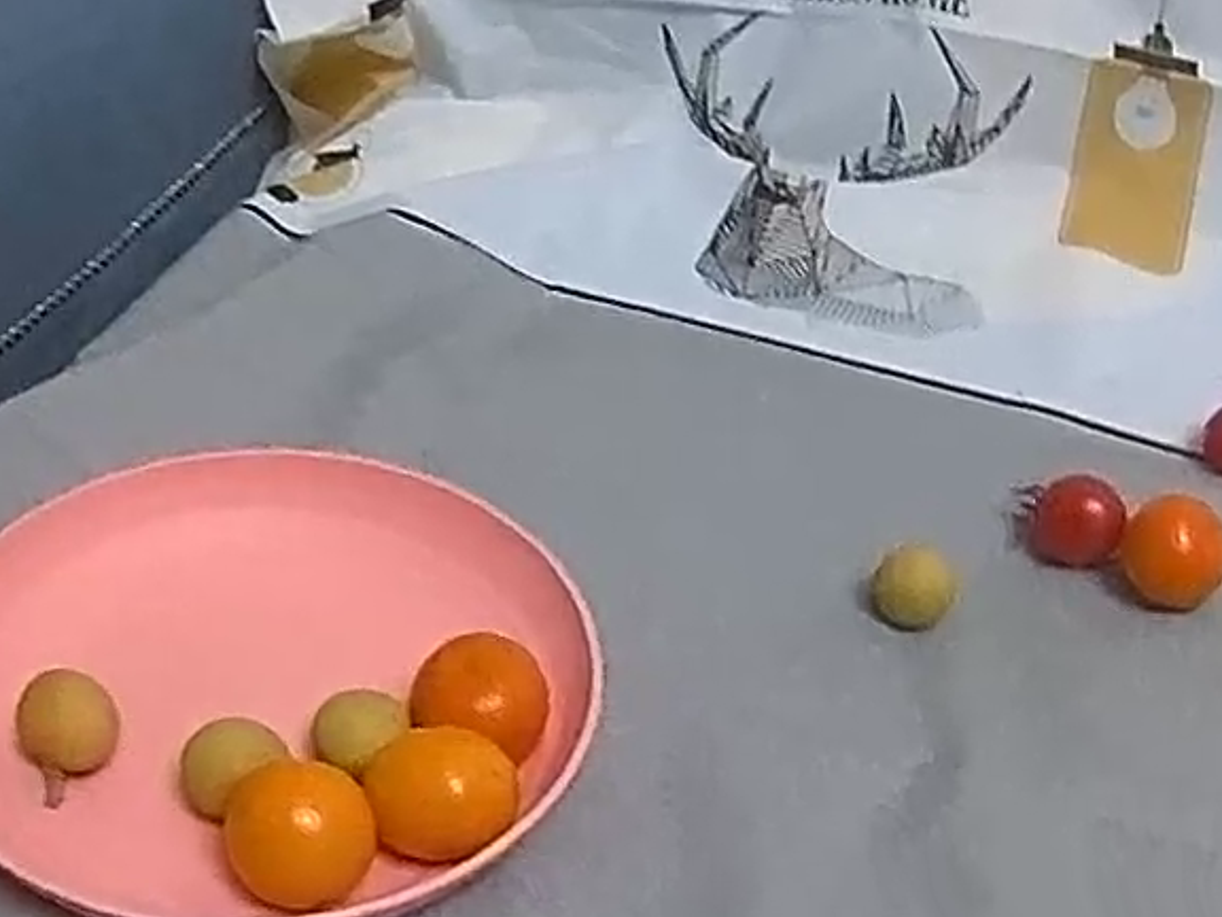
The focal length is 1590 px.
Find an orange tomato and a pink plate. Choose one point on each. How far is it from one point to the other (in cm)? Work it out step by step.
Orange tomato: pixel (482, 684), depth ≈ 43.3 cm
Pink plate: pixel (223, 578), depth ≈ 49.9 cm
Offset across the image ≈ 8.5 cm
Depth offset = 49.9 - 43.3 = 6.6 cm
Distance = √(offset across the image² + depth offset²) = √(8.5² + 6.6²) = 10.8 cm
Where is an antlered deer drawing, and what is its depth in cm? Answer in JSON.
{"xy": [777, 253], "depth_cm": 67.1}
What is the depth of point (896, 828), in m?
0.427
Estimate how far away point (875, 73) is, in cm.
70.0
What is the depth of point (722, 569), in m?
0.520
